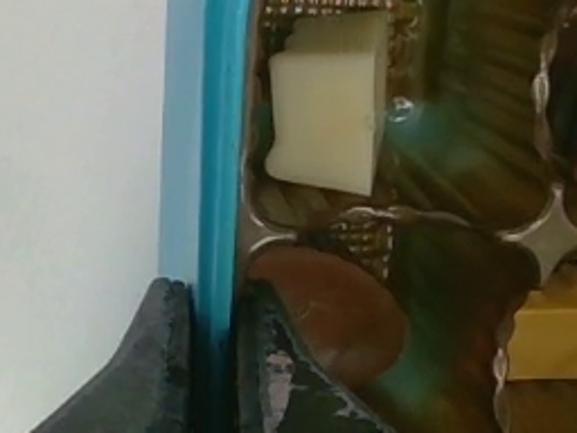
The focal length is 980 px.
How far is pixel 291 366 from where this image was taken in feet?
0.35

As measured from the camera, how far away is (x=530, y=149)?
16.4cm

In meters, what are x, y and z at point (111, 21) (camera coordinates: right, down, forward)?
(-0.057, -0.063, 0.308)

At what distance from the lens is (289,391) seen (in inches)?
3.92

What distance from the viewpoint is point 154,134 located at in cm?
30.1

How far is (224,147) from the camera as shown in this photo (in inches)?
4.51

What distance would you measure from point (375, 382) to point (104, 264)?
0.13 meters

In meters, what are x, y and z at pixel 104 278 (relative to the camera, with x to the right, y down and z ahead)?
(-0.054, 0.018, 0.284)

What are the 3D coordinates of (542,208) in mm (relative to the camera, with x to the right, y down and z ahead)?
(42, -1, 164)

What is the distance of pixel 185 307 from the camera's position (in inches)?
5.01

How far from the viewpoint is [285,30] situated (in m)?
0.16

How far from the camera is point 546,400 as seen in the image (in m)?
0.18

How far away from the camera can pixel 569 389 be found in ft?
0.61
